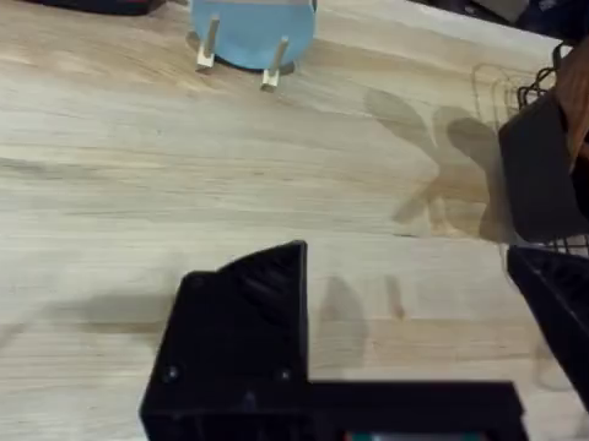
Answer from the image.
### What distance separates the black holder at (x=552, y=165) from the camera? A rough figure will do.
Estimated at 44cm.

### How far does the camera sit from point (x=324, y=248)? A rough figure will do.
It's about 46cm away.

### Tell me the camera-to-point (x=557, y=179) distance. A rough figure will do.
Around 43cm.

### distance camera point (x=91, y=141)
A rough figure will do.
Maybe 42cm.

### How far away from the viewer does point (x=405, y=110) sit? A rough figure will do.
That's 54cm.

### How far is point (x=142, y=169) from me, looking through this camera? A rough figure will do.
I'd say 42cm.

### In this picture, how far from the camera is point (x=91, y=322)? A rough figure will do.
Looks like 38cm.

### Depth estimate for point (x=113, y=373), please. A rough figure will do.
It's 37cm away.

